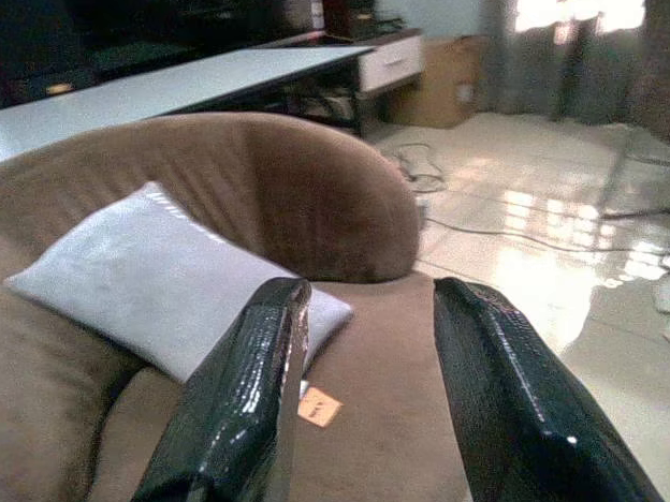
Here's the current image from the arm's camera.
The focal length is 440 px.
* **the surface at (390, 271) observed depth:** 0.847 meters.
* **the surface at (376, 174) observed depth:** 0.814 meters.
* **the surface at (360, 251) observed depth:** 0.844 meters.
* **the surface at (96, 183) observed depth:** 0.732 meters.
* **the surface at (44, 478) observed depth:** 0.508 meters.
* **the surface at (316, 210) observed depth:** 0.840 meters.
